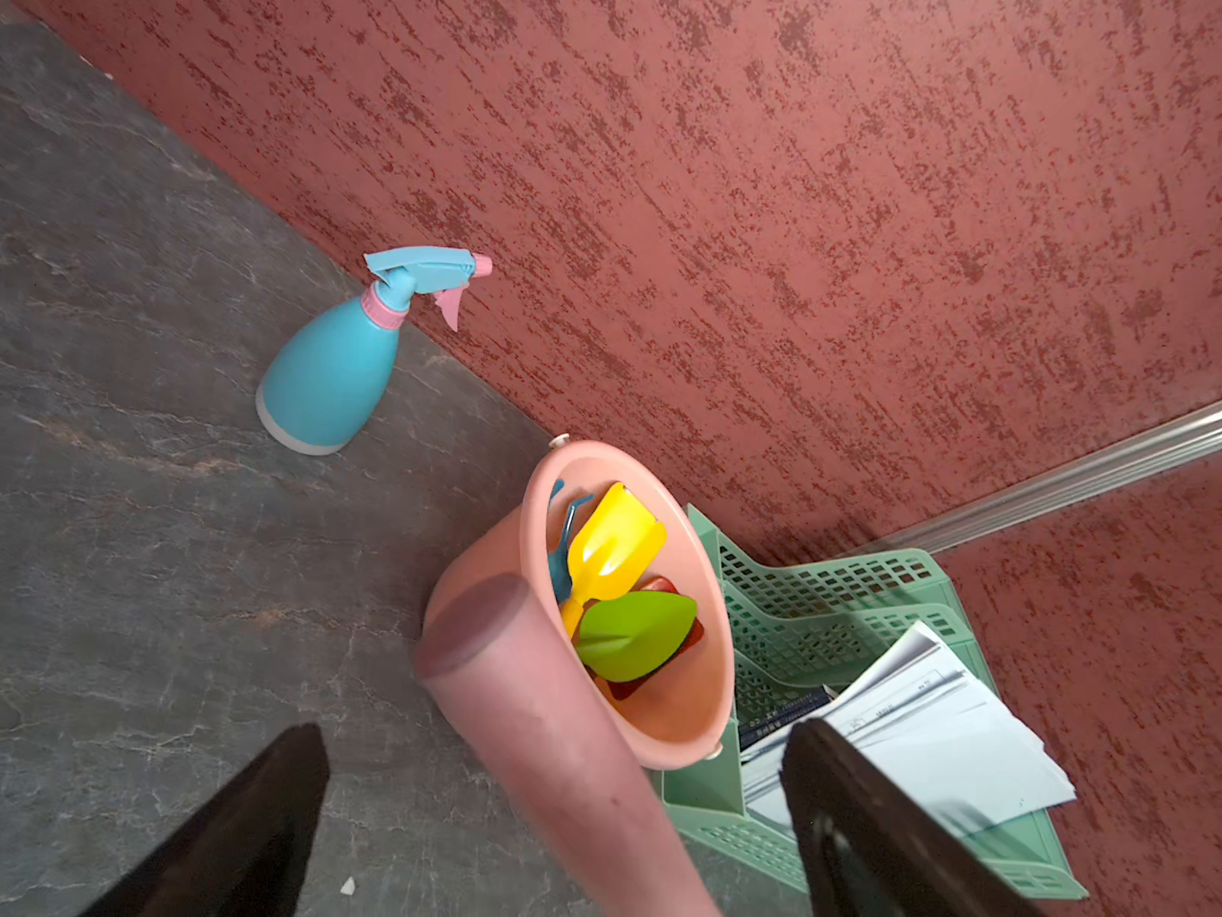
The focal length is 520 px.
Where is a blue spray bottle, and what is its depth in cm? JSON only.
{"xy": [324, 383], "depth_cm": 38.2}
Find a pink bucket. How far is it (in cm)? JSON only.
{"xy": [670, 720], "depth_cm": 36.9}
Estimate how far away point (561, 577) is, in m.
0.435
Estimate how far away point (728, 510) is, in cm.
79.8
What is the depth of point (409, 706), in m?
0.400
